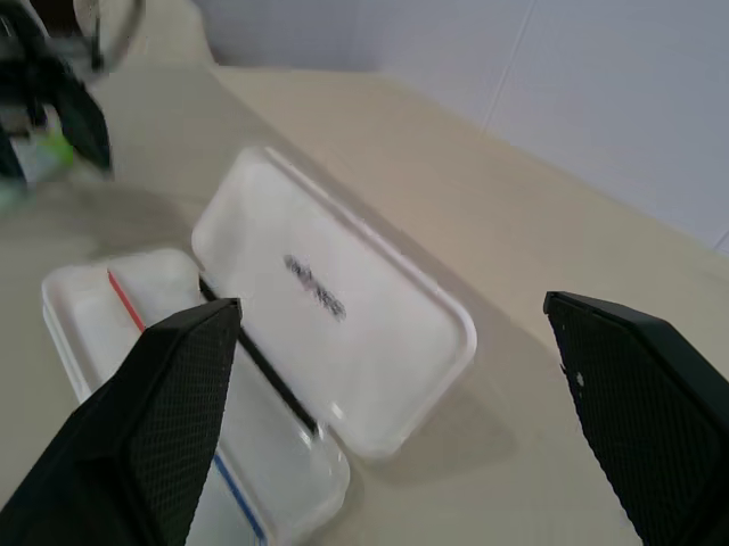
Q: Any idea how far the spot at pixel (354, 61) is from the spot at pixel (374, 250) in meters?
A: ~0.749 m
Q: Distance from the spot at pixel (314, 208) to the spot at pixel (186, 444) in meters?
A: ~0.201 m
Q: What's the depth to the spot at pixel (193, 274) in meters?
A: ~0.302 m
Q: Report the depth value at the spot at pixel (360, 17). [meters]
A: ~0.838 m
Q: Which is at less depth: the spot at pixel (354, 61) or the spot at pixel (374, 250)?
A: The spot at pixel (374, 250)
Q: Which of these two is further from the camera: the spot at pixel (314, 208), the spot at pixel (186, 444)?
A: The spot at pixel (314, 208)
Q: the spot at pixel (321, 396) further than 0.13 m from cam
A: Yes
